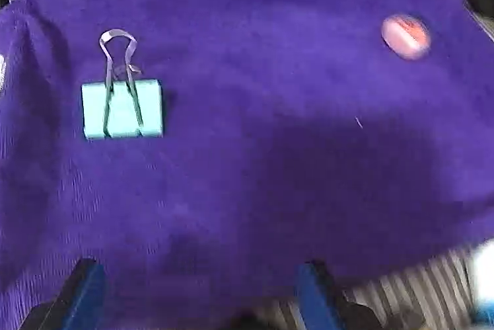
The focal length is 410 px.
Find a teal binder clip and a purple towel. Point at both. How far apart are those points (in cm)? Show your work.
Teal binder clip: at (115, 108), depth ≈ 20.7 cm
Purple towel: at (302, 143), depth ≈ 21.7 cm
Difference across the image ≈ 10.2 cm
Depth difference = 21.7 - 20.7 = 1.0 cm
Distance = √(difference across the image² + depth difference²) = √(10.2² + 1.0²) = 10.2 cm
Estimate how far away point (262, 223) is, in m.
0.190
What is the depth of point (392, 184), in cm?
20.5
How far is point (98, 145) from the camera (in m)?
0.208
